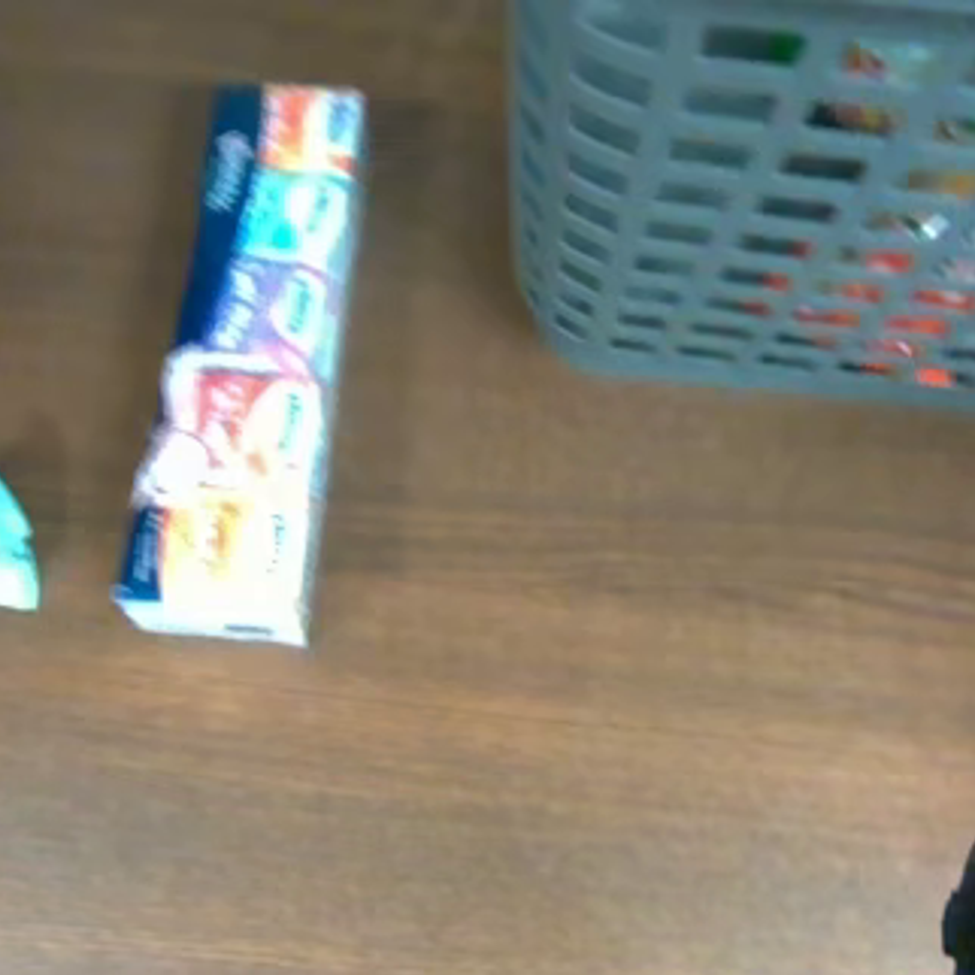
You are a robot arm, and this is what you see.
the colourful long box at [225, 504] forward separation from fingertips along the tool axis: 0.297 m
the colourful long box at [225, 504] lateral offset relative to the gripper: 0.101 m to the left
